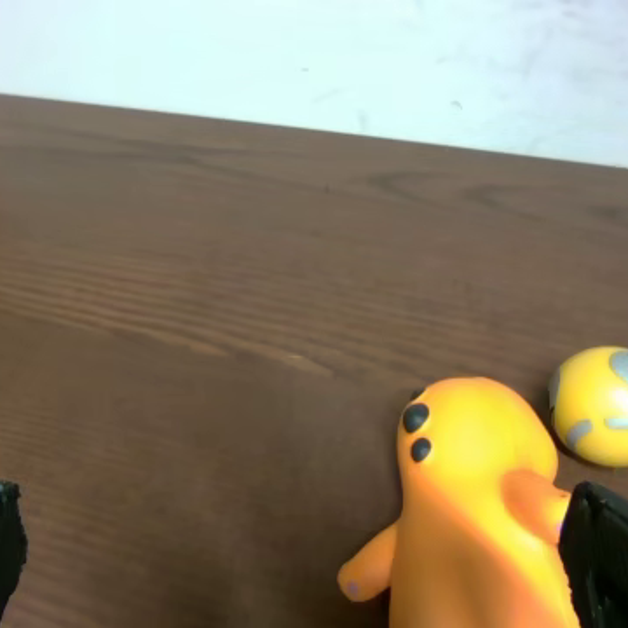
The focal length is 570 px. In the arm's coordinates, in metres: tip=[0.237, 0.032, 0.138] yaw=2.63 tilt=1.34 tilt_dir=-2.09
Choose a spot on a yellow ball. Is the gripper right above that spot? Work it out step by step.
Yellow ball: pixel (616, 403)
Where the gripper would land: below the image
Gap right in the image ≈ 0.155 m
Gap up in the image ≈ 0.119 m
Image right, in the arm's axes = (cos(yaw), sin(yaw)) = (cos(2.63), sin(2.63)) = (-0.872, 0.490)
Image up, in the arm's axes = (-sin(yaw), cos(yaw)) = (-0.490, -0.872)
Move = gap right × image right + gap up × image up = 0.155 × (-0.872, 0.490) + 0.119 × (-0.490, -0.872) = (-0.193, -0.028) m
New position = tip + move = (0.237, 0.032) + (-0.193, -0.028) = (0.044, 0.004) m
Distance to move = √((-0.193)² + (-0.028)²) = 0.195 m
Lined up (within 0.02 m)? 0.195 ≥ 0.02, so no
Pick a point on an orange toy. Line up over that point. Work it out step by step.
Orange toy: pixel (464, 559)
Where the gripper would land: below the image
Gap right in the image ≈ 0.066 m
Gap up in the image ≈ 0.042 m
Image right, in the arm's axes = (cos(yaw), sin(yaw)) = (cos(2.63), sin(2.63)) = (-0.872, 0.490)
Image up, in the arm's axes = (-sin(yaw), cos(yaw)) = (-0.490, -0.872)
Move = gap right × image right + gap up × image up = 0.066 × (-0.872, 0.490) + 0.042 × (-0.490, -0.872) = (-0.078, -0.004) m
New position = tip + move = (0.237, 0.032) + (-0.078, -0.004) = (0.159, 0.028) m
Distance to move = √((-0.078)² + (-0.004)²) = 0.078 m
Already lined up (within 0.02 m)? 0.078 ≥ 0.02, so no
